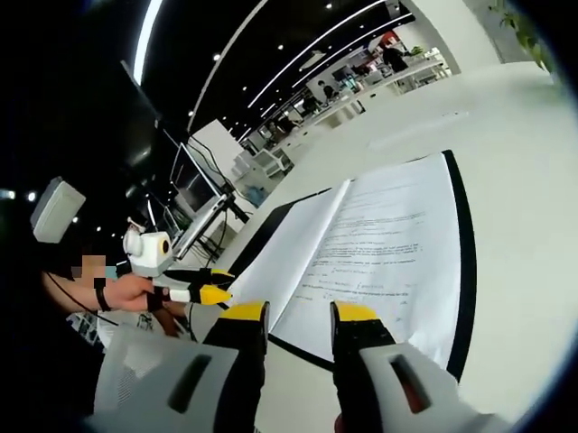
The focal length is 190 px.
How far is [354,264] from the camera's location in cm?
19.6

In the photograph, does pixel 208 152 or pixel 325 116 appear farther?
pixel 208 152

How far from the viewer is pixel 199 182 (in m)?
0.606

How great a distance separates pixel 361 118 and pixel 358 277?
0.862m

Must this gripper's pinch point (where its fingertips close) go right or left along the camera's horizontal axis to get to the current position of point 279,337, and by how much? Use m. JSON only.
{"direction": "left", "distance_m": 0.023}

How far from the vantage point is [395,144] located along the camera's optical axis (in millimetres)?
361

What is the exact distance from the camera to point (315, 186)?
492 millimetres

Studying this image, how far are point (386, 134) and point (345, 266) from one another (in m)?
0.416

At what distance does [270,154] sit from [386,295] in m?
3.291

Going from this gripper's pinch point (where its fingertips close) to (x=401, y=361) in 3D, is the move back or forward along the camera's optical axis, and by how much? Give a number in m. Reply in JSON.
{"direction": "back", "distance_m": 0.076}

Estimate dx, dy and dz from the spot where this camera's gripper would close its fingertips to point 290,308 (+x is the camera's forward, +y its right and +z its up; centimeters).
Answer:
(8.3, -1.2, -4.2)

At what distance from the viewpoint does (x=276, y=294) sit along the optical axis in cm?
25.0

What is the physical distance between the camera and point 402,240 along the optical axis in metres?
0.175

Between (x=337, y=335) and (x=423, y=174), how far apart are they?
9.63 inches

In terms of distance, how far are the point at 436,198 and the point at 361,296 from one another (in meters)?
0.142

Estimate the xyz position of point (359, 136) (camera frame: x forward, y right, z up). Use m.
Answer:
(0.582, 0.215, 0.288)

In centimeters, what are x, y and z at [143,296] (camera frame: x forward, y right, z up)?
(23.1, -26.7, -13.1)

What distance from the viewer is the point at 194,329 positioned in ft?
1.097

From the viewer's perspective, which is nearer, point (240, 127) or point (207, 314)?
point (207, 314)

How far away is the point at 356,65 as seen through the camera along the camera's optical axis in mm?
3405

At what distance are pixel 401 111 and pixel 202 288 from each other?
0.742 meters

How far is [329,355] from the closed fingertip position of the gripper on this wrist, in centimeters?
6.0

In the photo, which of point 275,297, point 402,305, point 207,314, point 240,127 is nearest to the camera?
point 402,305

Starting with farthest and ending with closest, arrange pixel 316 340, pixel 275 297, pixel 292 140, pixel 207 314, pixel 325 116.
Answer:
pixel 292 140
pixel 325 116
pixel 207 314
pixel 275 297
pixel 316 340

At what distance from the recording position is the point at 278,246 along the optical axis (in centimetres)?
36.7

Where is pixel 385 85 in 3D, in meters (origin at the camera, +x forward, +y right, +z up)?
(1.595, 1.007, 1.552)

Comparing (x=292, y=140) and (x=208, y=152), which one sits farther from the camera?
(x=208, y=152)
